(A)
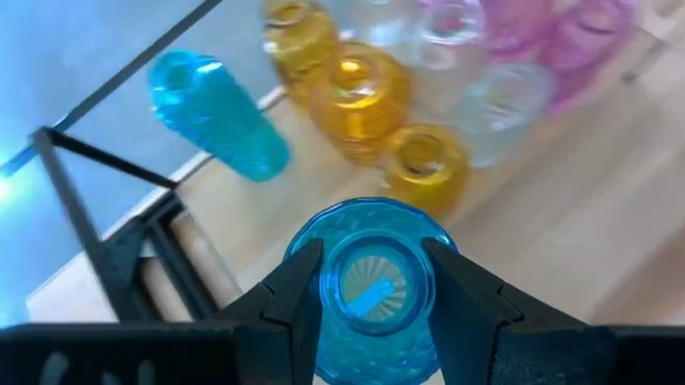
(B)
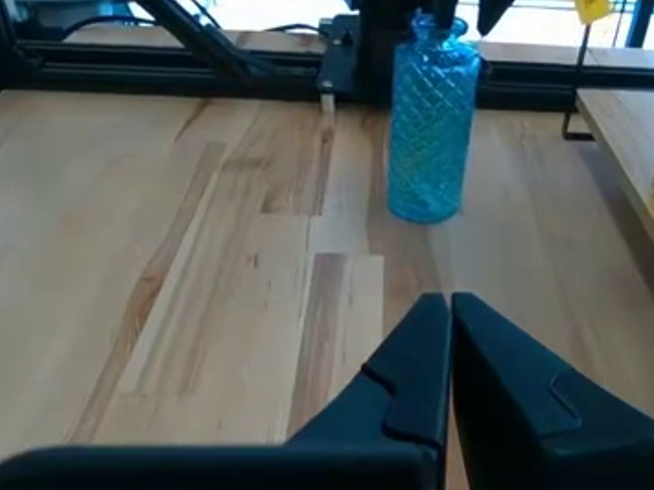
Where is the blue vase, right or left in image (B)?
Right.
